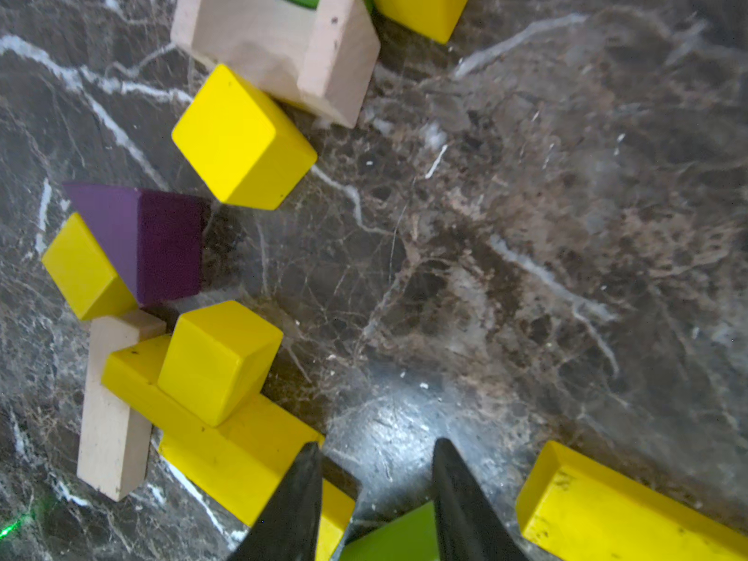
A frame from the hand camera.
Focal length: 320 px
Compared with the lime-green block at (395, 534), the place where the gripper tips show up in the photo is higher.
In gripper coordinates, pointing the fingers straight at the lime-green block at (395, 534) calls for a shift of 1 cm to the right and 5 cm down.
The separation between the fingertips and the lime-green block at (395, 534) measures 5 cm.
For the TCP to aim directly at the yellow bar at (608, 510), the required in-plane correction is 7 cm to the right and 2 cm down.
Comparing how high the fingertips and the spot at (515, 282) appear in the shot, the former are lower.
